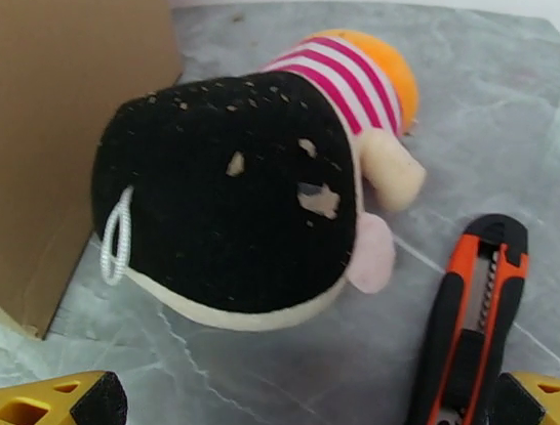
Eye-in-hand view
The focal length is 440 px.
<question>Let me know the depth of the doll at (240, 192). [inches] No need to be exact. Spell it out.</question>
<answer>five inches</answer>
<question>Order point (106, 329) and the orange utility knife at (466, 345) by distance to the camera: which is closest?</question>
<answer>the orange utility knife at (466, 345)</answer>
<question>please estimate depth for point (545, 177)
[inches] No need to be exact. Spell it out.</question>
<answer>nine inches</answer>
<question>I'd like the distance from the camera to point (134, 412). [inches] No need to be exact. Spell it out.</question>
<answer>six inches</answer>
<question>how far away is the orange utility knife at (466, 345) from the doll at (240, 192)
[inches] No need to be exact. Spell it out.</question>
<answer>four inches</answer>
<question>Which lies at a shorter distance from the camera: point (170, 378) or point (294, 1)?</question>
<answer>point (170, 378)</answer>
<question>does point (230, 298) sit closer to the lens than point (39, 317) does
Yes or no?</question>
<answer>yes</answer>
